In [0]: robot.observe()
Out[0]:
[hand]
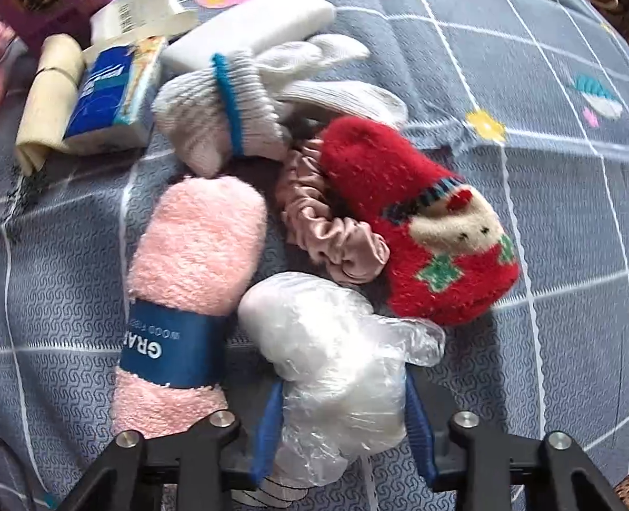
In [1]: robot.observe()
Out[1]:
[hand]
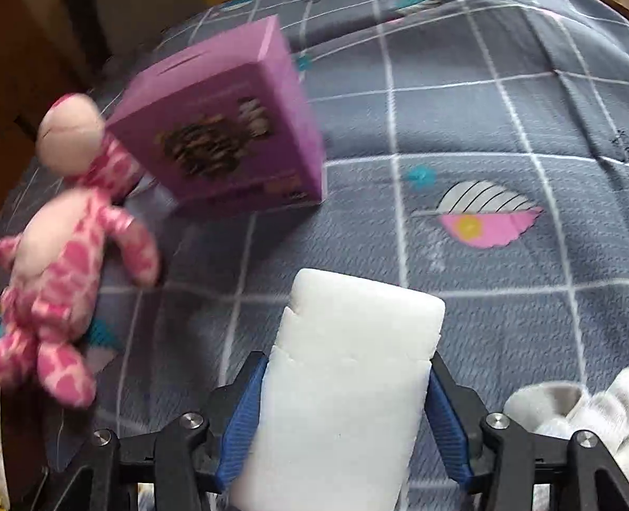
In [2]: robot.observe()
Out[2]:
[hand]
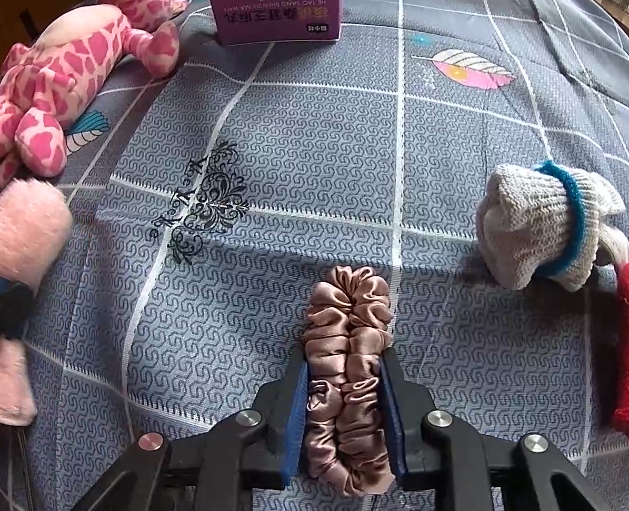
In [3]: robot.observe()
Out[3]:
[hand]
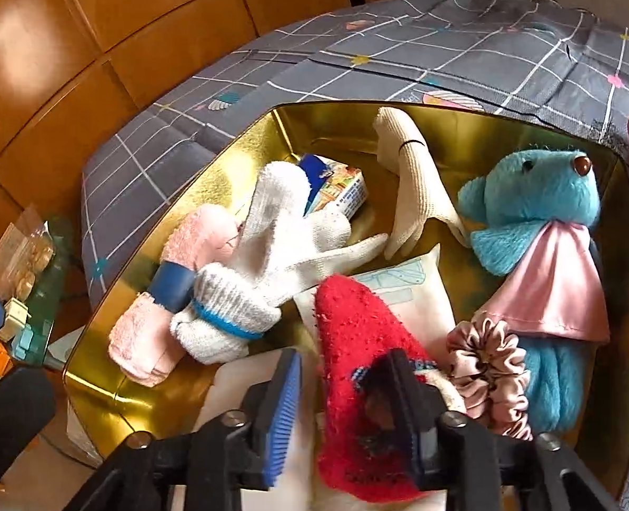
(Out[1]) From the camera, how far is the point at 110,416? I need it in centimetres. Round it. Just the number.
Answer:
19
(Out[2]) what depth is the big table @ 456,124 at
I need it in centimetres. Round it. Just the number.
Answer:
17
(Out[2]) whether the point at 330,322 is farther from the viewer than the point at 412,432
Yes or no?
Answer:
Yes.
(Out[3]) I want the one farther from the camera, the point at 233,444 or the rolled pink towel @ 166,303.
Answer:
rolled pink towel @ 166,303
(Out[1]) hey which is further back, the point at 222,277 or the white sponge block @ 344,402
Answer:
point at 222,277
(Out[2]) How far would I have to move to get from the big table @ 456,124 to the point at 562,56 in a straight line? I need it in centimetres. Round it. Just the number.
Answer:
21
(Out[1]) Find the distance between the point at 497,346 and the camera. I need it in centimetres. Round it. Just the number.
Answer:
15
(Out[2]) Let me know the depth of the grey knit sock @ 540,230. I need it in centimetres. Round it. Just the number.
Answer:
10
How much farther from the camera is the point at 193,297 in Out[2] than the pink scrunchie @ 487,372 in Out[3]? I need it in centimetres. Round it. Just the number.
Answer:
3
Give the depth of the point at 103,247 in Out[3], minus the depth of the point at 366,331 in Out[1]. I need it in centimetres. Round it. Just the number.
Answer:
21
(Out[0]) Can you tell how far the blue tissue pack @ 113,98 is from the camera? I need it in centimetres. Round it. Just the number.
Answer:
14
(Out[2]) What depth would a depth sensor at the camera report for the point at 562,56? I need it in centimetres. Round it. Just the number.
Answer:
21
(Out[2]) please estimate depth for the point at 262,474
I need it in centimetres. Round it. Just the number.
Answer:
6
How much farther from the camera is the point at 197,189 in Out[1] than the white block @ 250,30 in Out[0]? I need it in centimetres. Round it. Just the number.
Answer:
5
